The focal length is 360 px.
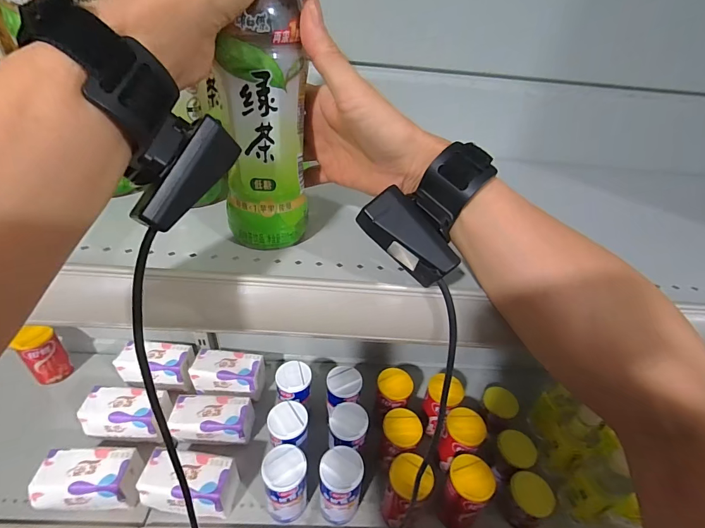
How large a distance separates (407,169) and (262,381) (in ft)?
2.16

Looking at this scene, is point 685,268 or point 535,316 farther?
point 685,268

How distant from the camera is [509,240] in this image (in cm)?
22.3

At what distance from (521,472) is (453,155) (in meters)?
0.60

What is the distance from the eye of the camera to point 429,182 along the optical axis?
24.2cm

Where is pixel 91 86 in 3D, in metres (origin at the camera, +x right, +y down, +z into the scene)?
(-0.103, -0.071, 0.142)

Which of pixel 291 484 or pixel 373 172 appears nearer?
pixel 373 172

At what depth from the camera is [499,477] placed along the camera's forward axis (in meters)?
0.65

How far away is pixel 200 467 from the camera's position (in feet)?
1.83

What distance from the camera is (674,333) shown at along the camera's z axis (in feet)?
0.63

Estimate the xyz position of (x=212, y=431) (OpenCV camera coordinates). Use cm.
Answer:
(-24.6, 29.3, 62.6)

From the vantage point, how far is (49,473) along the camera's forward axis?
0.54 metres

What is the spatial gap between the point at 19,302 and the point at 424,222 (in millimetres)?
205

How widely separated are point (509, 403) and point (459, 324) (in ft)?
1.77

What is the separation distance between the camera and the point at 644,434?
0.651ft

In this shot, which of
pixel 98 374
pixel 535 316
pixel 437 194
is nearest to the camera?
pixel 535 316

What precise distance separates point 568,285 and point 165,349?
754mm

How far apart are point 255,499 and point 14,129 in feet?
2.19

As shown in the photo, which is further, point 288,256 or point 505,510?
point 505,510

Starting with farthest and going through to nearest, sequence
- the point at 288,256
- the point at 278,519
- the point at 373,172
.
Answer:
the point at 278,519 → the point at 288,256 → the point at 373,172

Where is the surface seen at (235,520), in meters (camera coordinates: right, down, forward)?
(-0.187, 0.412, 0.573)

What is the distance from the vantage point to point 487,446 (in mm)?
711

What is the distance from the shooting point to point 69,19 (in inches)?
5.39
